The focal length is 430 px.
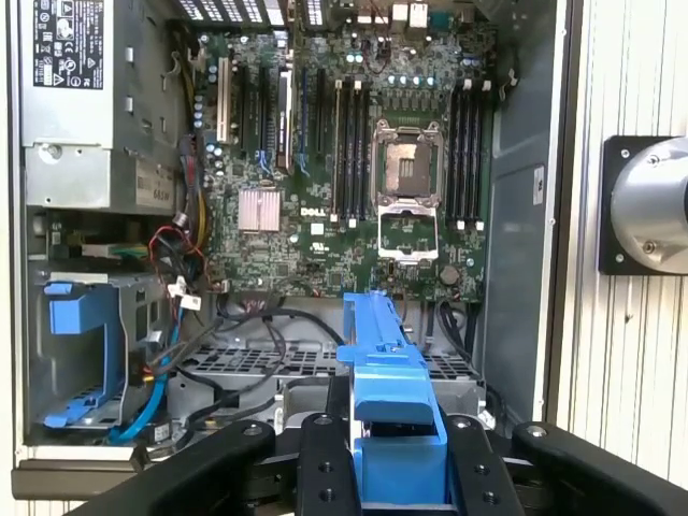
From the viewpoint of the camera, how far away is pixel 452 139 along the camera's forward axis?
0.468 meters

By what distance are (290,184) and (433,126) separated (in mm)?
170

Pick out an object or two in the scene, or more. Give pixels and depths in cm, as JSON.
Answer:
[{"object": "green motherboard", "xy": [355, 183], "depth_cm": 46.9}, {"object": "disk", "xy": [389, 399], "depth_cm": 10.3}]

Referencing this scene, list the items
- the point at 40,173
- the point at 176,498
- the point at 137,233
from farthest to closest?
the point at 137,233 → the point at 40,173 → the point at 176,498

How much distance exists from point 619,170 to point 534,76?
20.3cm

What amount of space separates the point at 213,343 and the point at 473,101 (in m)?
0.399

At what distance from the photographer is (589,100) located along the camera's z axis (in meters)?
0.492

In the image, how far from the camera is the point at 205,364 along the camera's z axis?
42.7cm

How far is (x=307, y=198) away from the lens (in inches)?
18.56

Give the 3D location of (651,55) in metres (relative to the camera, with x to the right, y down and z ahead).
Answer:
(0.359, -0.243, 0.491)

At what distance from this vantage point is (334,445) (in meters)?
0.097

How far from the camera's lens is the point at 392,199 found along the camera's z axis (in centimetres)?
47.1

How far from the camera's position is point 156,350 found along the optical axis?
0.392m

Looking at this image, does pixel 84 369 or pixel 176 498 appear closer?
pixel 176 498

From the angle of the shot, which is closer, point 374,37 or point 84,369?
point 84,369

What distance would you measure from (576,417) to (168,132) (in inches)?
21.97

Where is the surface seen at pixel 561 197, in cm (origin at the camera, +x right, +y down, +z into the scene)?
(17.2, -5.3, 33.5)

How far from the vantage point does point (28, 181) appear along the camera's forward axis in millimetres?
318
